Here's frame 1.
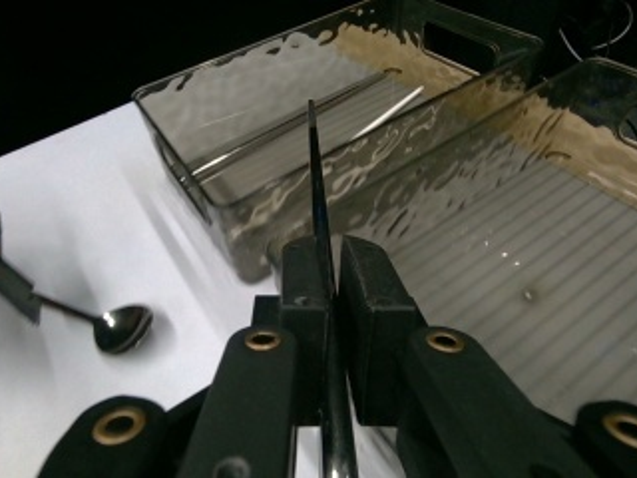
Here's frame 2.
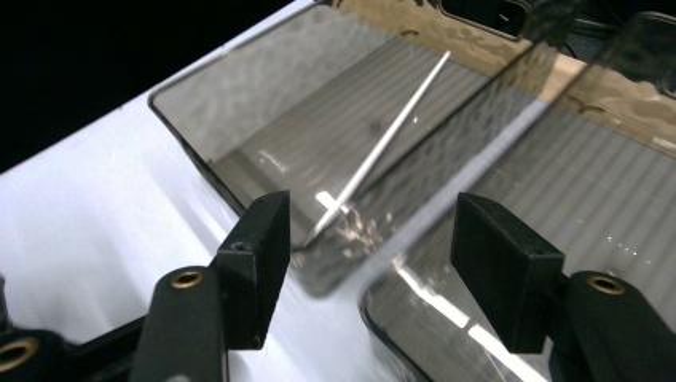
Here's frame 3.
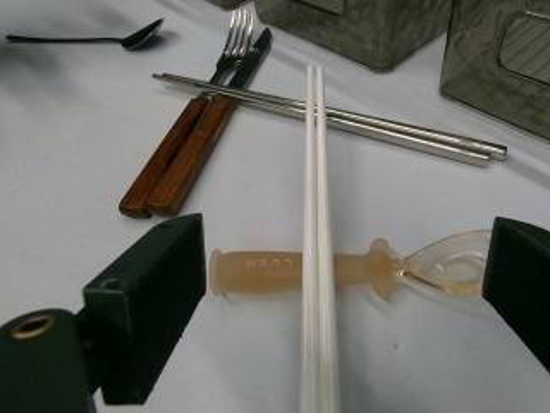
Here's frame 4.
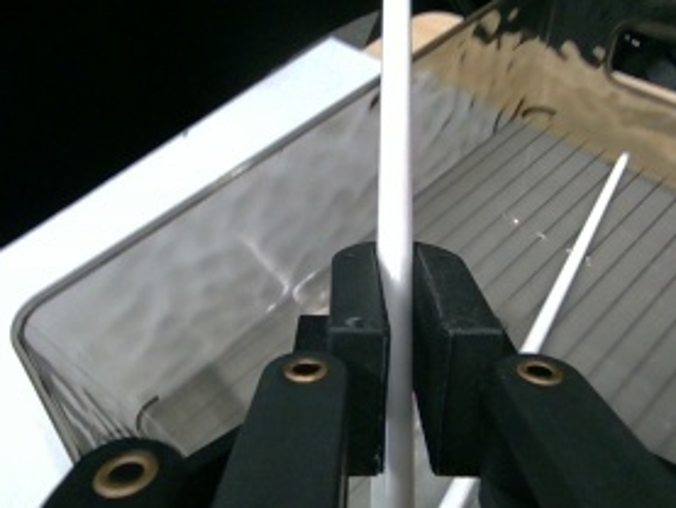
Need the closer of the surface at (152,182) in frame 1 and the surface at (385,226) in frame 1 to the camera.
Going with the surface at (385,226) in frame 1.
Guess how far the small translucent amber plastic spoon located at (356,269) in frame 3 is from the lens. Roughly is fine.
About 158mm from the camera.
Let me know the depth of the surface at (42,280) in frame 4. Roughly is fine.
I'd estimate 262mm.
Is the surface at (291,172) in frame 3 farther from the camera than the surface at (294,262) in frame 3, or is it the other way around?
My answer is the surface at (291,172) in frame 3.
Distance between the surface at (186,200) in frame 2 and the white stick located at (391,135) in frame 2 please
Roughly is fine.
Around 168mm.
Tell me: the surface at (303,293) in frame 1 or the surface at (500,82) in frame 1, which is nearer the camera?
The surface at (303,293) in frame 1, it seems.
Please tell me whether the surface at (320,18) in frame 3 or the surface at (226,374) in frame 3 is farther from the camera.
The surface at (320,18) in frame 3.
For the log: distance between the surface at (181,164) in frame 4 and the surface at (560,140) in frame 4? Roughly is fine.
That's roughly 206mm.
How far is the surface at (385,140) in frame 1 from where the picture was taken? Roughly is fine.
Around 271mm.
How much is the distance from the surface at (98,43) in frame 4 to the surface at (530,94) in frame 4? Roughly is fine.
279mm or so.
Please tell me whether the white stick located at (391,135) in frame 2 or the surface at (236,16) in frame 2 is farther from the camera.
The farther one is the surface at (236,16) in frame 2.
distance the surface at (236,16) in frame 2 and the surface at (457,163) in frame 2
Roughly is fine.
My estimate is 351mm.
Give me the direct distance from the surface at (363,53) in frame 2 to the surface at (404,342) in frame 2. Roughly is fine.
It's about 263mm.
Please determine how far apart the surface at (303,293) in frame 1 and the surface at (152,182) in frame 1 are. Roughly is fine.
That's roughly 319mm.
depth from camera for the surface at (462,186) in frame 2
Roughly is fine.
About 248mm.
